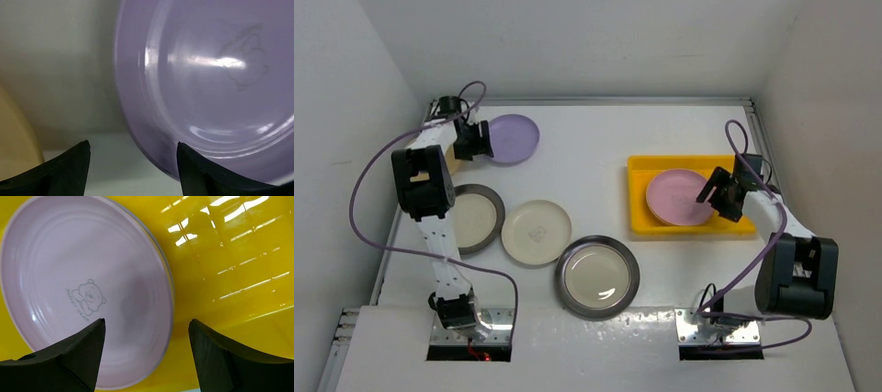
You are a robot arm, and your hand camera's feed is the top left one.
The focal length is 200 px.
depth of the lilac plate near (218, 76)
5.6 inches

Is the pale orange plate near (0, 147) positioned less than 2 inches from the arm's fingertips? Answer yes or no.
no

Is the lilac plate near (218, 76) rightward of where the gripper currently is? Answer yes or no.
yes

